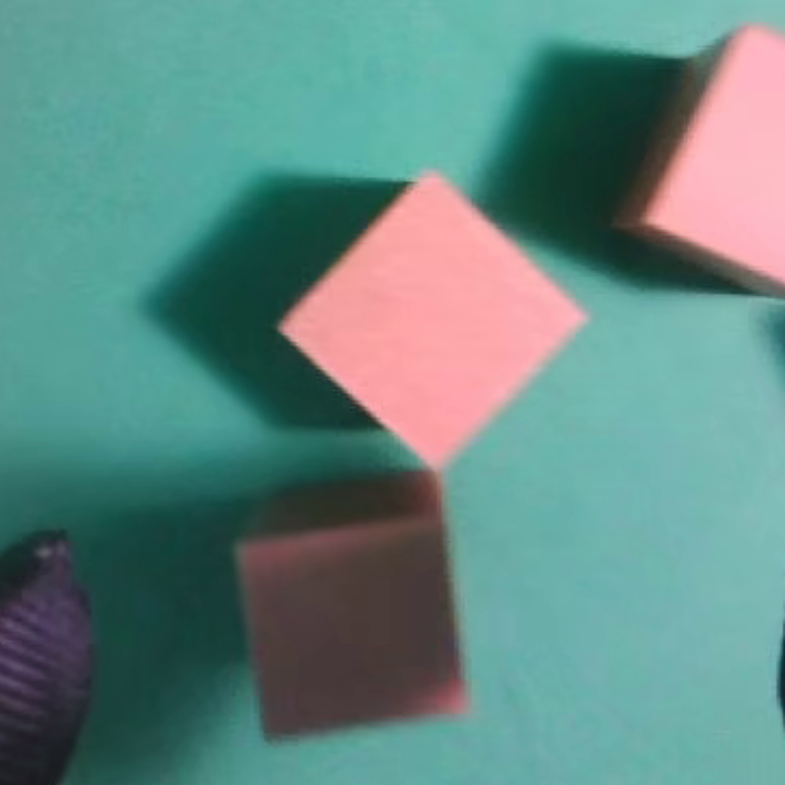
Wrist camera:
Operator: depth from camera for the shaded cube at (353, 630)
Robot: 0.147 metres from the camera.
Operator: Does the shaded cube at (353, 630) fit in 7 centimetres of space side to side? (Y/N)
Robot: Y
